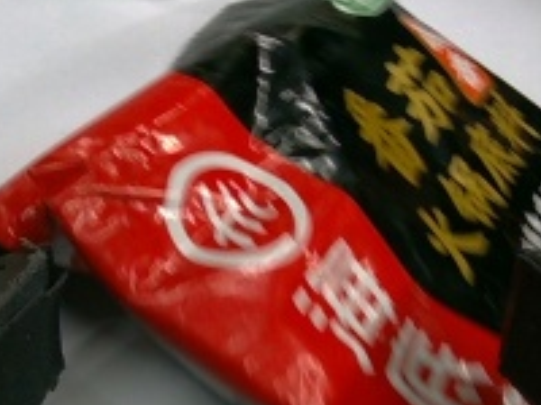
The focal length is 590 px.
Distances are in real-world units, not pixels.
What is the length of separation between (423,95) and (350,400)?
0.090 meters

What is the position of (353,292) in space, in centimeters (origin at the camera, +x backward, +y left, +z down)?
(-10.6, -1.5, 1.6)

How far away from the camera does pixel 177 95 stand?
11.5cm

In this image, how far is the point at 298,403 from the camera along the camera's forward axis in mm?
90

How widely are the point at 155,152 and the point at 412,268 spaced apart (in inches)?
2.18

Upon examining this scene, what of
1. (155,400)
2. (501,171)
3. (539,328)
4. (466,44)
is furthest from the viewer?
(466,44)

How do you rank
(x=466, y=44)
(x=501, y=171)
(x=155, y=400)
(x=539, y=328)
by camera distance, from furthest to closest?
(x=466, y=44)
(x=501, y=171)
(x=155, y=400)
(x=539, y=328)

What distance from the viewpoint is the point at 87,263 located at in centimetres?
9.3

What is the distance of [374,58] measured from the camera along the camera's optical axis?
0.152 metres

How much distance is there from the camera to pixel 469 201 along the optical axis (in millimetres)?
144

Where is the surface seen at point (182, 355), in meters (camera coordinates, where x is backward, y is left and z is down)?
(-0.097, 0.015, 0.026)

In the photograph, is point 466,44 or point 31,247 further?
point 466,44

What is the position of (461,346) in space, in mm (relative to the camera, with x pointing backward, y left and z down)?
(-111, -35, 27)

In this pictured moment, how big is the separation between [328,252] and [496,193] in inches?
2.54

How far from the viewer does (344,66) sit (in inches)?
5.70

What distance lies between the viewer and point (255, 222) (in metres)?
0.105

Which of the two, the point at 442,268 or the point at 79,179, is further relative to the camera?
the point at 442,268

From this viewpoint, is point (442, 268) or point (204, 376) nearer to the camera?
point (204, 376)

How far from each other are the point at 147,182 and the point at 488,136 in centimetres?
10.3

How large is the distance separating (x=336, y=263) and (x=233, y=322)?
0.079ft

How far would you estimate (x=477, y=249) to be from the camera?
0.438ft

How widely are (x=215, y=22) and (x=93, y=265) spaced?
0.379ft

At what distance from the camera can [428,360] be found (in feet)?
0.345
